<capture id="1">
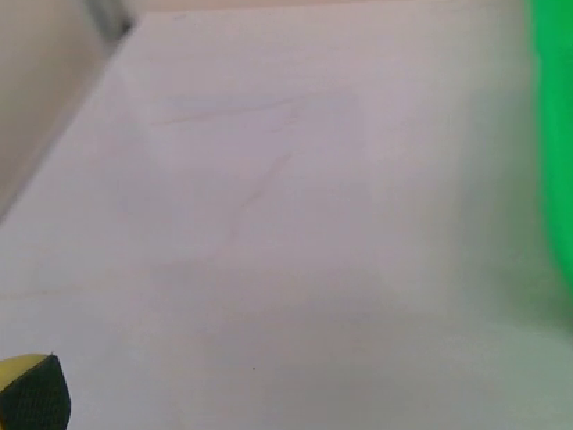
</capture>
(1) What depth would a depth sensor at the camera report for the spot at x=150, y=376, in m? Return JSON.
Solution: {"result_m": 0.314}
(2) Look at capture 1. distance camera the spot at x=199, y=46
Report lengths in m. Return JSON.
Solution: {"result_m": 0.531}
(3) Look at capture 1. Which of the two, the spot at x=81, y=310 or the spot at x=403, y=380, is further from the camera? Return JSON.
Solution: {"result": "spot at x=81, y=310"}
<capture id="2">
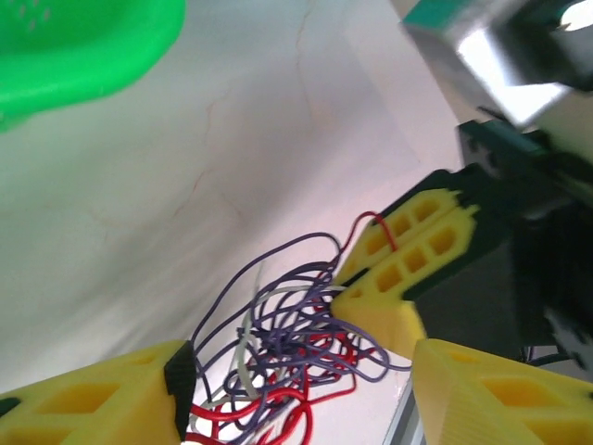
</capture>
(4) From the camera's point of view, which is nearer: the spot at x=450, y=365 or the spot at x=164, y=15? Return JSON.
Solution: {"result": "spot at x=450, y=365"}
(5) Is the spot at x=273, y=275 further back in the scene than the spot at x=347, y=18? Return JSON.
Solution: {"result": false}
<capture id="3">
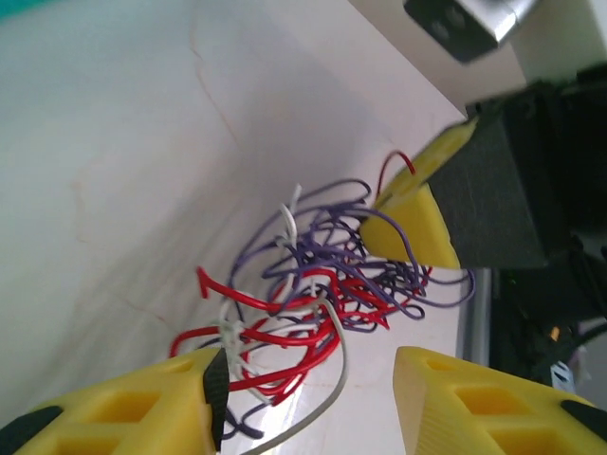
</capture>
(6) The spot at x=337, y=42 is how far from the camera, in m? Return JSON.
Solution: {"result_m": 0.390}
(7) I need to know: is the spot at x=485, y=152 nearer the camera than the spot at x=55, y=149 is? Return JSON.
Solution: {"result": true}
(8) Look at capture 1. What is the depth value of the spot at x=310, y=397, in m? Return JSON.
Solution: {"result_m": 0.289}
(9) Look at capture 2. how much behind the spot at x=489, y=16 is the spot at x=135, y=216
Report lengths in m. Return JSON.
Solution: {"result_m": 0.116}
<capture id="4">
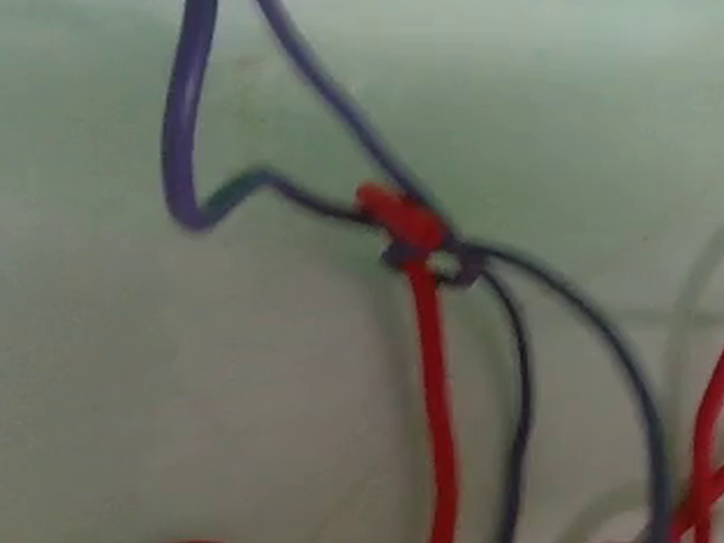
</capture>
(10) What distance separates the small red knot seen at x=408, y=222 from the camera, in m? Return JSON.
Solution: {"result_m": 0.109}
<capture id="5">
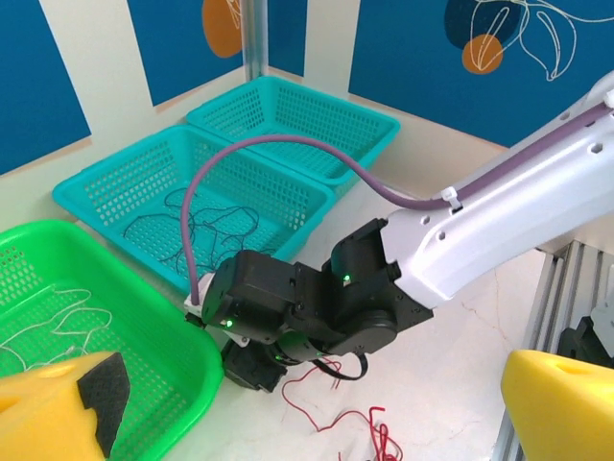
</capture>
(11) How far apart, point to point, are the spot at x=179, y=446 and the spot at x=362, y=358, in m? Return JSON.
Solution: {"result_m": 0.228}
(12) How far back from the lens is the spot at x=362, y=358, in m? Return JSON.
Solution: {"result_m": 0.359}
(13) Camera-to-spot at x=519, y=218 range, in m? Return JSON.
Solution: {"result_m": 0.227}
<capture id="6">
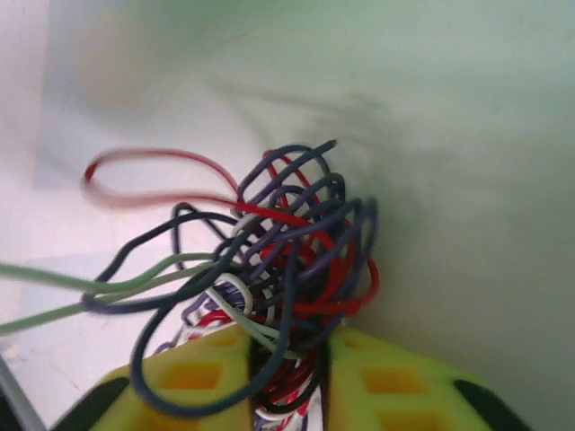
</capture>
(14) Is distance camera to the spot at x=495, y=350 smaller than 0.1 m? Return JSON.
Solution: {"result": true}
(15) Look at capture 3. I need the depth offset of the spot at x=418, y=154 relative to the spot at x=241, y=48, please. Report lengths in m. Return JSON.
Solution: {"result_m": -0.110}
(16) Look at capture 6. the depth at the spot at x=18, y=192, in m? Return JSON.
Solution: {"result_m": 0.257}
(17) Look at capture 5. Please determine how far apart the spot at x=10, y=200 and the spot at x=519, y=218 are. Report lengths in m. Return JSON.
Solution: {"result_m": 0.649}
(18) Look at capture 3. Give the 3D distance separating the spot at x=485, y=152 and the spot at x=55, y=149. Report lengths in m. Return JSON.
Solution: {"result_m": 0.191}
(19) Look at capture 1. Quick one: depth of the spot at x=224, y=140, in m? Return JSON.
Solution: {"result_m": 0.433}
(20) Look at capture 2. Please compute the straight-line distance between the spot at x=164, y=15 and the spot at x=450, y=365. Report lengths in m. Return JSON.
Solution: {"result_m": 0.138}
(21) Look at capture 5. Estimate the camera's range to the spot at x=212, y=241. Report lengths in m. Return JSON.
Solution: {"result_m": 0.619}
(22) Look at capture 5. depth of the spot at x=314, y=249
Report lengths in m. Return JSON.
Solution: {"result_m": 0.626}
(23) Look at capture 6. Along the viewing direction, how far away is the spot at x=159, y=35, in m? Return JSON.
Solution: {"result_m": 0.151}
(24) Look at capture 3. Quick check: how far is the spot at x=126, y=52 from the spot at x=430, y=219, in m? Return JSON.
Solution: {"result_m": 0.209}
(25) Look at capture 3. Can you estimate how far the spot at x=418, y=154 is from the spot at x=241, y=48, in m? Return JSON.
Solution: {"result_m": 0.186}
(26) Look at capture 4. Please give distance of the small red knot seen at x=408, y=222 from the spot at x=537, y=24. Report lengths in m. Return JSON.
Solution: {"result_m": 0.033}
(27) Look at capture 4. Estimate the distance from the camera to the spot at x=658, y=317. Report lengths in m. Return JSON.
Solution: {"result_m": 0.122}
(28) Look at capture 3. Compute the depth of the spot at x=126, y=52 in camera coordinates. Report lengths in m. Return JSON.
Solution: {"result_m": 0.229}
